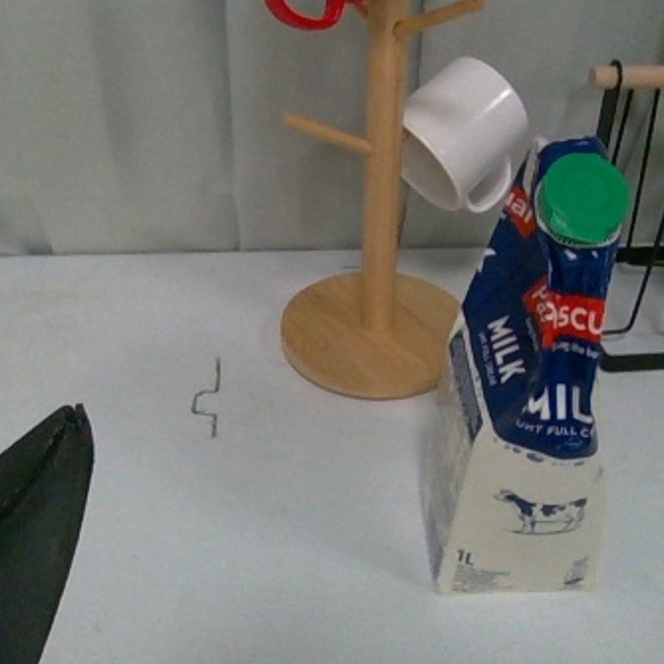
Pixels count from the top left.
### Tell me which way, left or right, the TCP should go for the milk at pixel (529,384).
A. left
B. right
B

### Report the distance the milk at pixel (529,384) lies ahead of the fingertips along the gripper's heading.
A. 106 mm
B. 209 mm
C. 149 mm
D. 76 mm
C

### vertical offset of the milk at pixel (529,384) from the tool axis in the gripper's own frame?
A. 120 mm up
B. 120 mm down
B

